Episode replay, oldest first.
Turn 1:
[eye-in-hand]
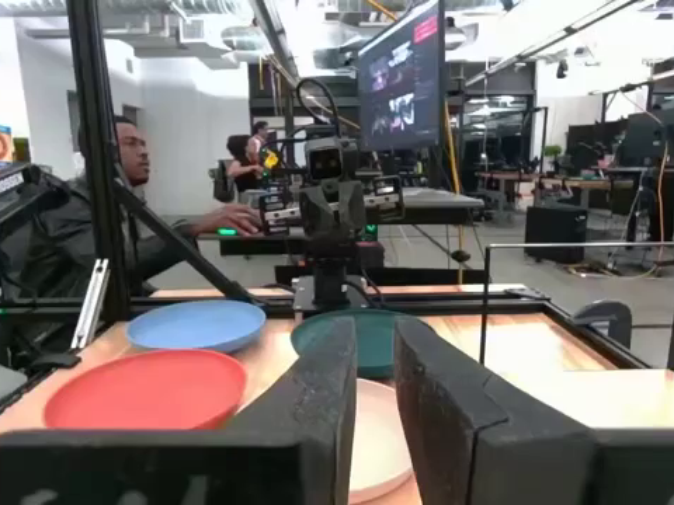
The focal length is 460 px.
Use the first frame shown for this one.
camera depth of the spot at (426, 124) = 1.24 metres
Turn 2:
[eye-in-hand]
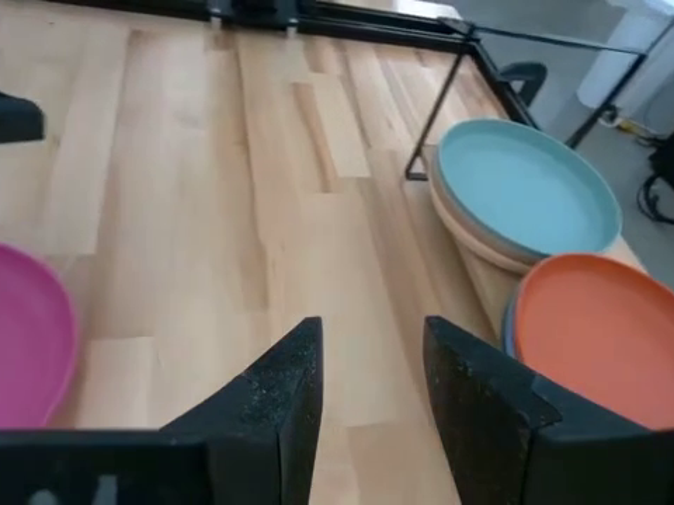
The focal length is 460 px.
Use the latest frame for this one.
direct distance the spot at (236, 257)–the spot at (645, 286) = 0.35 metres
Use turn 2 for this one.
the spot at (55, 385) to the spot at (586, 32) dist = 4.08 metres
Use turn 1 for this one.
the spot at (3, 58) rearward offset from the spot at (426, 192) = 2.85 metres
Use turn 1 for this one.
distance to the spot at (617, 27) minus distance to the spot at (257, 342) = 4.19 metres
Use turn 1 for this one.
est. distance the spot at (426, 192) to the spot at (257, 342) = 0.93 metres
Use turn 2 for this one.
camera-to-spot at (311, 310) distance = 0.40 metres
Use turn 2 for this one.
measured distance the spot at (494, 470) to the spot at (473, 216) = 0.35 metres
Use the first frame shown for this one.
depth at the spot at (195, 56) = 5.03 metres
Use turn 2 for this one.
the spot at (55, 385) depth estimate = 0.30 metres
